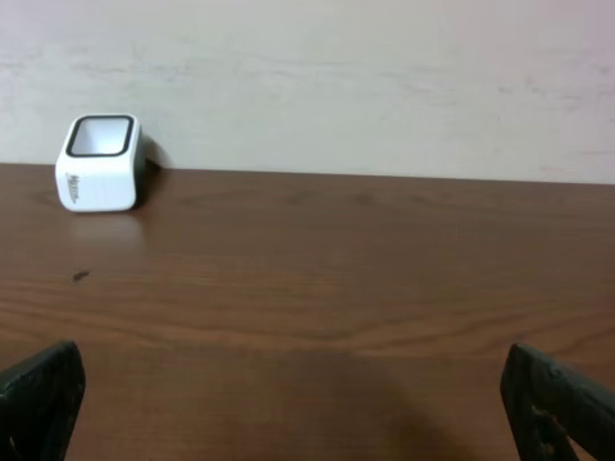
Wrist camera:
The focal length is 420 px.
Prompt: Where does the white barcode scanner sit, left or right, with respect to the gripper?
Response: left

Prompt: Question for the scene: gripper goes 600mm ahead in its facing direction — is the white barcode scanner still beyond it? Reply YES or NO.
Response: NO.

